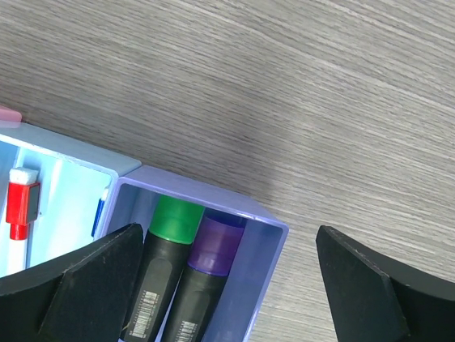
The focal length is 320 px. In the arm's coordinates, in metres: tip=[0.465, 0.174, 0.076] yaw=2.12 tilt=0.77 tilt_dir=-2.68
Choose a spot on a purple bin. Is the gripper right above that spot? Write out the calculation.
Purple bin: at (259, 275)
Going straight down, the gripper lands at: (223, 224)
Gap right in the image ≈ 0.015 m
Gap up in the image ≈ -0.018 m
Image right, in the arm's axes = (cos(yaw), sin(yaw)) = (cos(2.12), sin(2.12)) = (-0.522, 0.853)
Image up, in the arm's axes = (-sin(yaw), cos(yaw)) = (-0.853, -0.522)
Move = gap right × image right + gap up × image up = 0.015 × (-0.522, 0.853) + (-0.018) × (-0.853, -0.522) = (0.008, 0.022) m
New position = tip + move = (0.465, 0.174) + (0.008, 0.022) = (0.473, 0.196) m
Distance to move = √(0.008² + 0.022²) = 0.023 m
Lined up (within 0.02 m)? 0.023 ≥ 0.02, so no
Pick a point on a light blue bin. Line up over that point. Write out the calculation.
Light blue bin: at (69, 203)
Going straight down, the gripper lands at: (223, 224)
Gap right in the image ≈ -0.092 m
Gap up in the image ≈ 0.007 m
Image right, in the arm's axes = (cos(yaw), sin(yaw)) = (cos(2.12), sin(2.12)) = (-0.522, 0.853)
Image up, in the arm's axes = (-sin(yaw), cos(yaw)) = (-0.853, -0.522)
Move = gap right × image right + gap up × image up = -0.092 × (-0.522, 0.853) + 0.007 × (-0.853, -0.522) = (0.042, -0.082) m
New position = tip + move = (0.465, 0.174) + (0.042, -0.082) = (0.507, 0.092) m
Distance to move = √(0.042² + (-0.082)²) = 0.092 m
Lined up before moving (within 0.02 m)? 0.092 ≥ 0.02, so no
